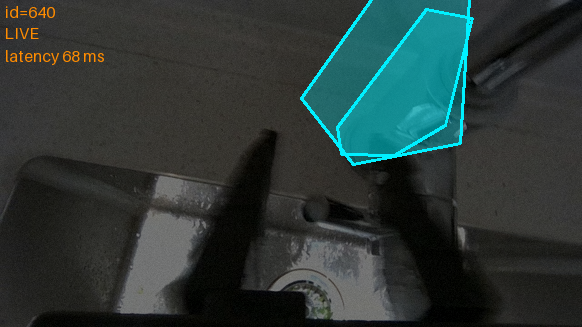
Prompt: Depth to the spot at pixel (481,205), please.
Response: 26.2 centimetres.

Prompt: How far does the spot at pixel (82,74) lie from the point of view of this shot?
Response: 23.3 centimetres.

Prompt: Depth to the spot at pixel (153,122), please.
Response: 23.2 centimetres.

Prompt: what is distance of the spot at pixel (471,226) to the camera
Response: 25.6 centimetres.

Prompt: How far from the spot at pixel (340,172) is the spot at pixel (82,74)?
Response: 22.1 centimetres.

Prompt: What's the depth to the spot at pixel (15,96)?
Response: 22.0 centimetres.

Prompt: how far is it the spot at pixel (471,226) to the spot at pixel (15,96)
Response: 37.6 centimetres.

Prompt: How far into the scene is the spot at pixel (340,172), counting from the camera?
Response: 25.3 centimetres.

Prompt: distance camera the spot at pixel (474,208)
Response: 26.1 centimetres.

